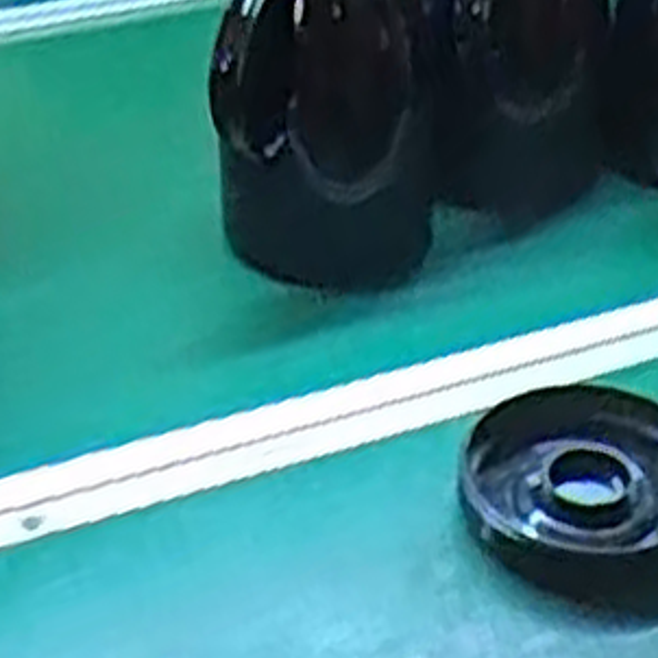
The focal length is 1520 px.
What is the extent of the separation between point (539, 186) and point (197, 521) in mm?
419

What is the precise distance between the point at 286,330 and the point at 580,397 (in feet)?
0.616

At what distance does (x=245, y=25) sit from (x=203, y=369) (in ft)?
0.640

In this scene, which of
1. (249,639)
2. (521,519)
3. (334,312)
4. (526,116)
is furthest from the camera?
(526,116)

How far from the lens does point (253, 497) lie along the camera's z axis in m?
0.757

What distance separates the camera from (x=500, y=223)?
1.049 m

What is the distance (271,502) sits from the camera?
75.3 centimetres

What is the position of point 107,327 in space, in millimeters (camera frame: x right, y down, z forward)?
(-124, -1, 853)

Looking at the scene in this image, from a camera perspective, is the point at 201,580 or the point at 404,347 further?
the point at 404,347

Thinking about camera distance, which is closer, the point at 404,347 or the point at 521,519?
the point at 521,519

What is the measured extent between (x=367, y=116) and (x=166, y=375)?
0.206 m

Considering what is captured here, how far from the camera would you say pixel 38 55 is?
3.778ft

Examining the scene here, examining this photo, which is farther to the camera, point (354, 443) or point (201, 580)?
point (354, 443)

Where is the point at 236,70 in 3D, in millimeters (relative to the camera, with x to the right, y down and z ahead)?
(-51, -143, 845)

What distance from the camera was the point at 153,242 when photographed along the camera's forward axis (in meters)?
0.860

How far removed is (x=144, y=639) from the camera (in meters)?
0.673

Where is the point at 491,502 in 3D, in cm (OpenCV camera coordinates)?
(8.0, 8.6, 74.9)

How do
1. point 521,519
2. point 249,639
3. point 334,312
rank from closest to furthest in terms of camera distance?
1. point 249,639
2. point 521,519
3. point 334,312

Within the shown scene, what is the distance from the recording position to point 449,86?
3.107ft

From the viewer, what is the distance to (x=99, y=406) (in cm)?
85.9

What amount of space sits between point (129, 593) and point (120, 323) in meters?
0.198

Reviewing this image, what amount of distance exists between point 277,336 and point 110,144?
0.405 metres

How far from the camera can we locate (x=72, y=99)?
3.910 ft
